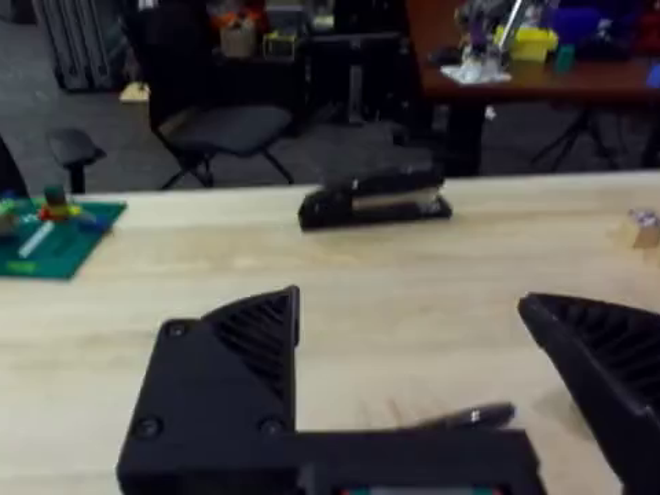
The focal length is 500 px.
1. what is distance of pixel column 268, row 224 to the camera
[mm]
I'd estimate 550 mm.
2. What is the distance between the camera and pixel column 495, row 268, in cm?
Roughly 50 cm.
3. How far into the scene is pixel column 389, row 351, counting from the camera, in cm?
Roughly 41 cm.
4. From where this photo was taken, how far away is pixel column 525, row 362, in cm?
Pixel column 525, row 362 sits about 41 cm away.
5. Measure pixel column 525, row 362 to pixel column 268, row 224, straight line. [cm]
Close to 29 cm.
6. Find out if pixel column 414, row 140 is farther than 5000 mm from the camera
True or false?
False.
